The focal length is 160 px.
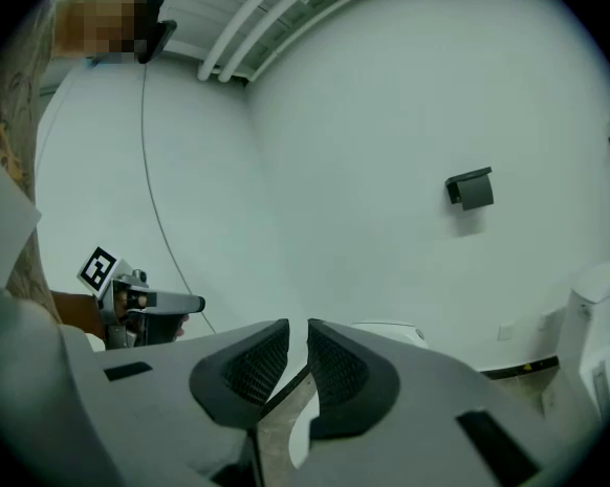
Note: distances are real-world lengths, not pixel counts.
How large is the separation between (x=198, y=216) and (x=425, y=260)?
3.768 feet

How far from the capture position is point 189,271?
0.666 m

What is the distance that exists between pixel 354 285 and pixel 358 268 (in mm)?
107

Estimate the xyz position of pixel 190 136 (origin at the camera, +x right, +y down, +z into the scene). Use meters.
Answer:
(-0.722, -0.670, 0.739)

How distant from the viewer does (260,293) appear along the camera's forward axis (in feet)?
3.090

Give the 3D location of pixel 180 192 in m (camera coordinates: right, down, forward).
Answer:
(-0.661, -0.269, 0.685)

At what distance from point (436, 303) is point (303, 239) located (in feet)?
2.746

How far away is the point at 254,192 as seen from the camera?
3.458 feet

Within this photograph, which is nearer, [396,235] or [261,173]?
[396,235]

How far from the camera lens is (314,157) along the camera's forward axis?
2.866 ft

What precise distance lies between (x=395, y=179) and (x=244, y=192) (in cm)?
90.1

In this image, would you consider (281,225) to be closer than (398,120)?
No

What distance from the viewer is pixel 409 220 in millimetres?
644

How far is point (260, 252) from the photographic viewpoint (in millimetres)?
1005

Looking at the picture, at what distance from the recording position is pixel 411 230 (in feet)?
2.121

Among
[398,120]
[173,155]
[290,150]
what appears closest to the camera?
[398,120]

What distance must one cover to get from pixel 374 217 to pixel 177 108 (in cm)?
142.6

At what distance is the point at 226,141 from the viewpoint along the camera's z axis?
0.939 metres

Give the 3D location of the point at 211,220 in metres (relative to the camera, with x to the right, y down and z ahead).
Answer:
(-0.523, -0.126, 0.798)

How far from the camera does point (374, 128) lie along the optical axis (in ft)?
2.077

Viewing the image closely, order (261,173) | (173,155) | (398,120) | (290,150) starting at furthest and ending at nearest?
(261,173) → (290,150) → (173,155) → (398,120)

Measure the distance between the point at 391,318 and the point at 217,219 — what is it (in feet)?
3.670

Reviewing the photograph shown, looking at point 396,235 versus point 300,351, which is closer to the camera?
point 396,235
